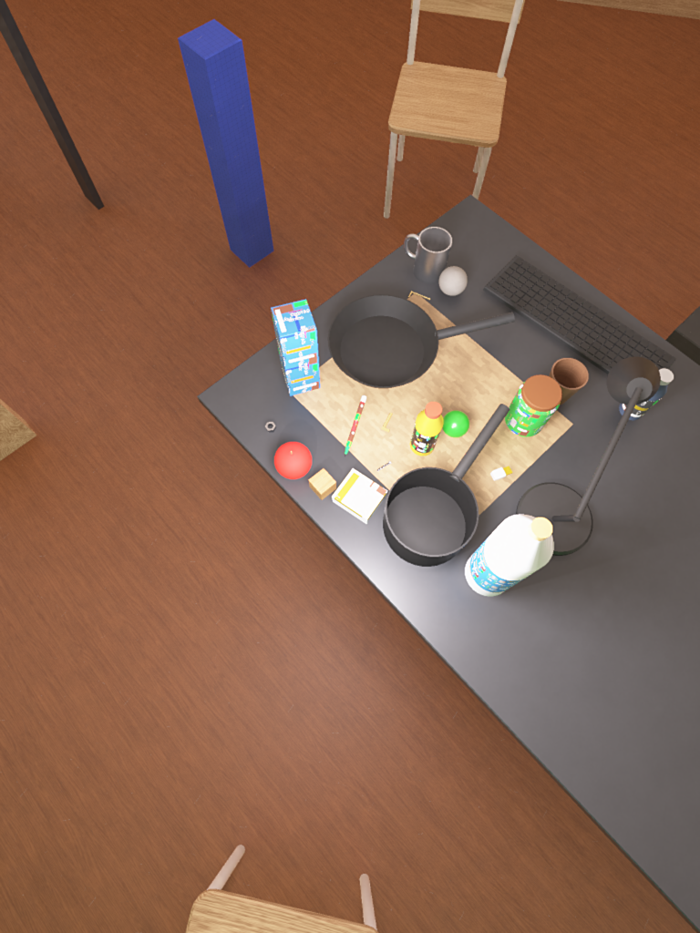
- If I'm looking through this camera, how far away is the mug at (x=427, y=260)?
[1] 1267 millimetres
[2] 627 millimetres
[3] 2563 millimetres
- 1
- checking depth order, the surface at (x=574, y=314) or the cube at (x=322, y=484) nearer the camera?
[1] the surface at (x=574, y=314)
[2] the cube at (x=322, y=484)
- 2
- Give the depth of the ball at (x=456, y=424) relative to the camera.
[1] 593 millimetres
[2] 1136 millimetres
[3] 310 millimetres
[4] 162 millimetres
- 2
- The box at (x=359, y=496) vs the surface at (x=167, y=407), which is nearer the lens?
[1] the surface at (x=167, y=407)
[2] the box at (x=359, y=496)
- 2
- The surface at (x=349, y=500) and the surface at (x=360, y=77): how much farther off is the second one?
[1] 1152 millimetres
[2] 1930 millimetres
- 2
